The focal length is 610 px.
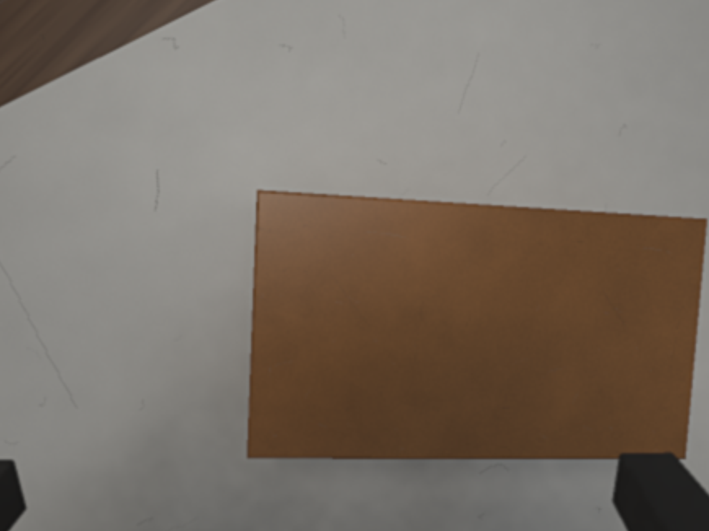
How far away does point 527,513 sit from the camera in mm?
230

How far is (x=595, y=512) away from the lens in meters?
0.232

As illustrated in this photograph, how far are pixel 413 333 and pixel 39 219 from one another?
0.438 feet

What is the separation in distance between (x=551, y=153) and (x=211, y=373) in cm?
14.9

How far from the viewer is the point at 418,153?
0.220 m

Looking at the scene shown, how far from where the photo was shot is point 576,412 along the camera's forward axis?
175mm

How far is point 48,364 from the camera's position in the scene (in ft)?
0.703

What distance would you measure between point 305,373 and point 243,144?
0.294 feet

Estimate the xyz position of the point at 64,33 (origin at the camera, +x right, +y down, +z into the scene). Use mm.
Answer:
(-96, -77, 211)

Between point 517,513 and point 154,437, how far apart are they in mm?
140

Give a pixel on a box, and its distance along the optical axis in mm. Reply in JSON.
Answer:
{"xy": [470, 329], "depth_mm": 171}

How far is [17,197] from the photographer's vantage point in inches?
8.30

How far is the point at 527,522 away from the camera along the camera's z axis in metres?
0.230

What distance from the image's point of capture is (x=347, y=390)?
17.0 cm

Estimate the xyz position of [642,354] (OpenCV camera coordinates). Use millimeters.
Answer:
(87, 27, 176)
